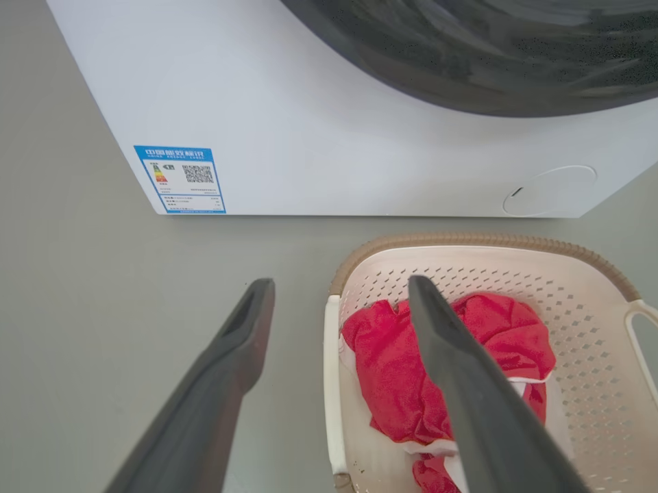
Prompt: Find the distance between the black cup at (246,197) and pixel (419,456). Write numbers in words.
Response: not in this picture

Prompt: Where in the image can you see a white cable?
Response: no white cable in this image

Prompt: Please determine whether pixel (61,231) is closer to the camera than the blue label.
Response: no

